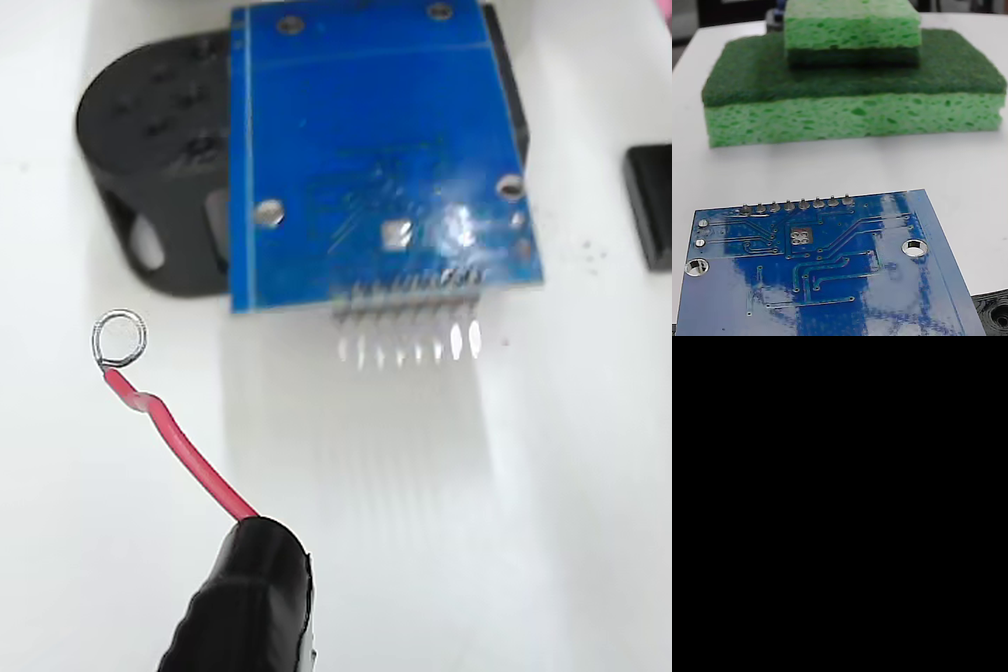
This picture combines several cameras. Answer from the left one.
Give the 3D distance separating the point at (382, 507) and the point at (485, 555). 3.8 cm
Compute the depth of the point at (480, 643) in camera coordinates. 28.9 cm
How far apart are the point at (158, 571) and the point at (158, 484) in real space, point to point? 3.0 cm
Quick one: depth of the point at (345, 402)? 32.9 cm
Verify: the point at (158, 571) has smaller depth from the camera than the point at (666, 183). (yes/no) yes
